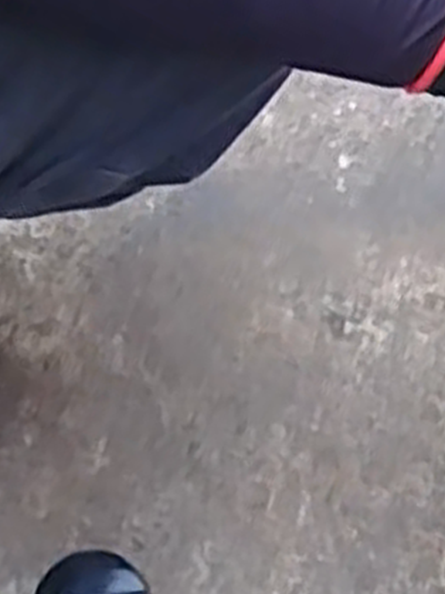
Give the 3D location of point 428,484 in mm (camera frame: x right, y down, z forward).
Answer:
(131, 119, 657)

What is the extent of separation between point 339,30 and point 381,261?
13.58 inches

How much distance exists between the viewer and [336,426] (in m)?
0.675

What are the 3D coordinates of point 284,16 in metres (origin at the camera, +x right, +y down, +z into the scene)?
(0.023, -0.104, 0.387)

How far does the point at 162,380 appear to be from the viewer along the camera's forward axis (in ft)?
2.268

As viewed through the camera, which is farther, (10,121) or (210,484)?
(210,484)

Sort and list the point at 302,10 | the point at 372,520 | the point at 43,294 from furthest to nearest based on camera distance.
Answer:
the point at 43,294, the point at 372,520, the point at 302,10

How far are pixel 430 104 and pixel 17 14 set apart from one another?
43.3 centimetres

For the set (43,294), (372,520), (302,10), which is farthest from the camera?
(43,294)

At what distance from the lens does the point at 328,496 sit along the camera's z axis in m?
0.657

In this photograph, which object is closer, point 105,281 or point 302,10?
point 302,10

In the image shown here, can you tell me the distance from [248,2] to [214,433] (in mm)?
353

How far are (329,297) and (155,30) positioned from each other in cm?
34.5

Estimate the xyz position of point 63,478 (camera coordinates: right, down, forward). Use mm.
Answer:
(-100, 114, 669)

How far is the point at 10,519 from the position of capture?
660mm

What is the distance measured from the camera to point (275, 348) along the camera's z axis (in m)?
0.696

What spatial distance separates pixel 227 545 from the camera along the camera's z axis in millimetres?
648

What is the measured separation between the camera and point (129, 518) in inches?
25.89

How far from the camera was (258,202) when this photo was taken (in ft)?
2.428

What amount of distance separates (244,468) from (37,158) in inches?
11.68

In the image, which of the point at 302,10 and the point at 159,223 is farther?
the point at 159,223

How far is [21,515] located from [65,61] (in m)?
0.346

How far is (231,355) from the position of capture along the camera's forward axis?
69.7cm
